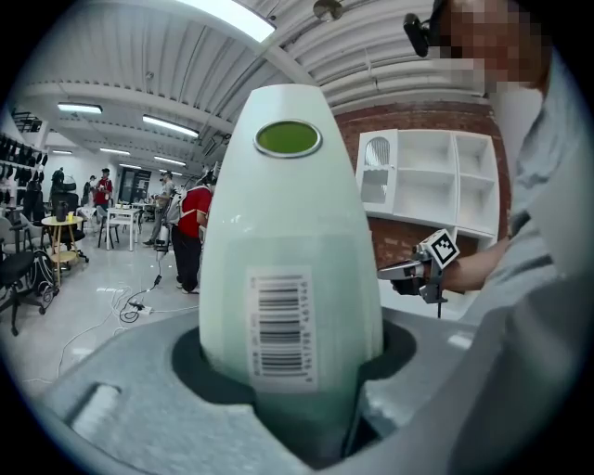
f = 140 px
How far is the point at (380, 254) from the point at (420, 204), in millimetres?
Around 539 mm, point to point.

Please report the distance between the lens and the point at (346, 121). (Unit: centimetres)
Estimated at 138.0 cm.

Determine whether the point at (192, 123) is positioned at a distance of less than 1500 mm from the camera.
No

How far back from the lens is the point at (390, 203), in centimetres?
82.1 cm from the camera.

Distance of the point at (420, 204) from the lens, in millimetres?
Looks like 875 mm.

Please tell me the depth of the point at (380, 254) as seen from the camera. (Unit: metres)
1.132 m.

